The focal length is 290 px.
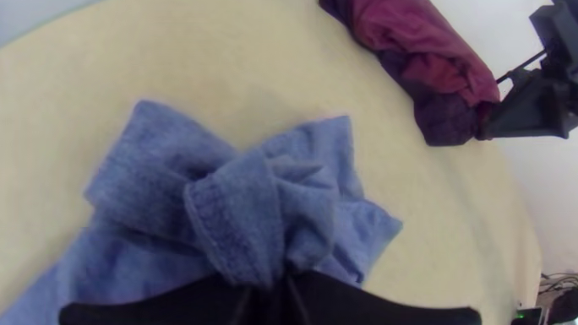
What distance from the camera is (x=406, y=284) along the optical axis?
23.8 cm

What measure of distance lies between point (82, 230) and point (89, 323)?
13.7 centimetres

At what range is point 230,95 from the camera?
0.228m

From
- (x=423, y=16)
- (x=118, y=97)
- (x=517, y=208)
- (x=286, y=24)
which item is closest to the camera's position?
(x=118, y=97)

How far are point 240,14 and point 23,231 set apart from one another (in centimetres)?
27.4

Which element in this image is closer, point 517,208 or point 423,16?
point 423,16

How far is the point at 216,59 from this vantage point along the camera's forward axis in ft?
0.780

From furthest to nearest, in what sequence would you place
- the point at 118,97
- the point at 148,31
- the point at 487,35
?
the point at 487,35 > the point at 148,31 > the point at 118,97

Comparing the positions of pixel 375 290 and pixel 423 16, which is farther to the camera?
pixel 423 16

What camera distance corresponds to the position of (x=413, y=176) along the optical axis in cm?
29.5

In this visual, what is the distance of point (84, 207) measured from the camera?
0.148 m

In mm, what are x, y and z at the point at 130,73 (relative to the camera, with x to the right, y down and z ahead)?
(-122, -73, 197)

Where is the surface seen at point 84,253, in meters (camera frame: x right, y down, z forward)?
(-0.102, 0.044, 0.114)

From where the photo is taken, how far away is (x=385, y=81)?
1.116 feet

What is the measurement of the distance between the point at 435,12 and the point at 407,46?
139 mm

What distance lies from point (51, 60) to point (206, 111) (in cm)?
14.4

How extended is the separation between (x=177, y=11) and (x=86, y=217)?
0.206m

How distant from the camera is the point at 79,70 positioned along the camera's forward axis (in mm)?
178

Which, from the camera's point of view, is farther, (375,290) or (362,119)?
(362,119)

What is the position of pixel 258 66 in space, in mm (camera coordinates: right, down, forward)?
(-27, -88, 255)

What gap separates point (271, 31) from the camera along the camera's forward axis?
0.929 feet

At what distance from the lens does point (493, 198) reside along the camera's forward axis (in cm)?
38.4

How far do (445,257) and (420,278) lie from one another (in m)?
0.053
